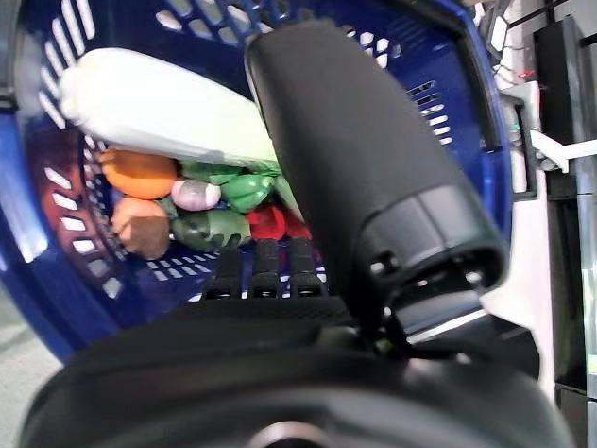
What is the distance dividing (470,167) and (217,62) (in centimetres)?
25.5

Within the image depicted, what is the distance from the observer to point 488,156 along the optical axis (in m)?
0.269

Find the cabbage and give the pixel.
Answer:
(156, 106)

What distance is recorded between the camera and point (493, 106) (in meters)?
0.255

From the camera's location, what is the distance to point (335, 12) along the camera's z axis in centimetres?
22.6

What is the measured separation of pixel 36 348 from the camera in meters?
0.332

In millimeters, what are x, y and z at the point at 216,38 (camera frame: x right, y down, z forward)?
(-65, -147, 224)

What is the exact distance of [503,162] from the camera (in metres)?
0.260

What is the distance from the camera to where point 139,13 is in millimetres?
190

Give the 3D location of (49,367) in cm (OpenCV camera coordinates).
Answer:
(-29.9, 17.2, 34.0)

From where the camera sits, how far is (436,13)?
0.788 ft

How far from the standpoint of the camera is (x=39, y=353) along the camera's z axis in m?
0.334
